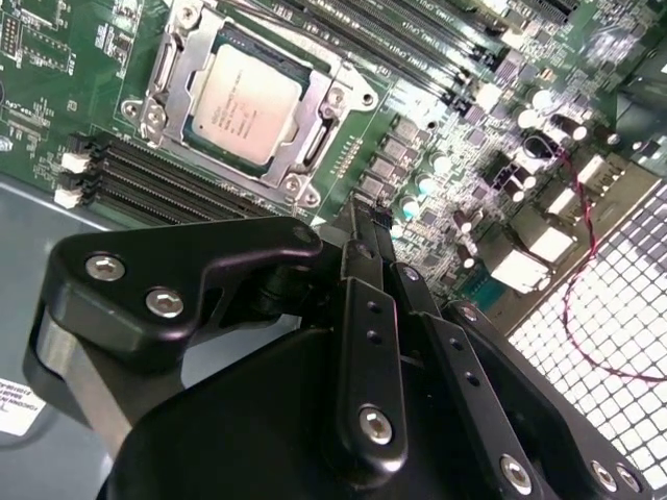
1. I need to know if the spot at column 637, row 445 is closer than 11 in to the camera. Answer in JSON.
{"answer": true}
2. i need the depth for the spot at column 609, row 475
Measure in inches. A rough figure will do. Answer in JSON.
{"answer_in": 3}
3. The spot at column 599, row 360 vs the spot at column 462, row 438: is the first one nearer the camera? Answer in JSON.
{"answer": false}
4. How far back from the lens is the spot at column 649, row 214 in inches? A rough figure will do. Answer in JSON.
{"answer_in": 6}
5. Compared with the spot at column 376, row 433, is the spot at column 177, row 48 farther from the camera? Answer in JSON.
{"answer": true}
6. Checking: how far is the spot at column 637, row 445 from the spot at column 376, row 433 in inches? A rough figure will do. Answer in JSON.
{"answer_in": 5}
